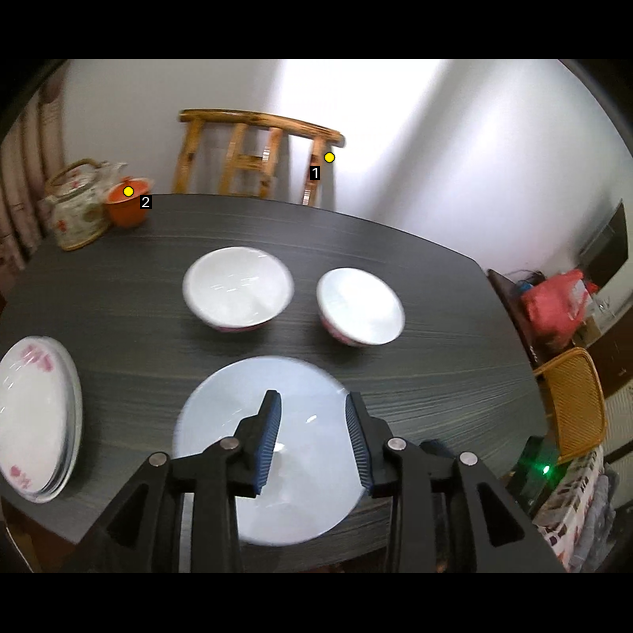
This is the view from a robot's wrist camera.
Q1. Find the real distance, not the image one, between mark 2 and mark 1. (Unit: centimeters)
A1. roughly 50 centimetres

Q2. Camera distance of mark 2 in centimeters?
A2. roughly 25 centimetres

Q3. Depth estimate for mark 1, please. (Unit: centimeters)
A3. roughly 53 centimetres

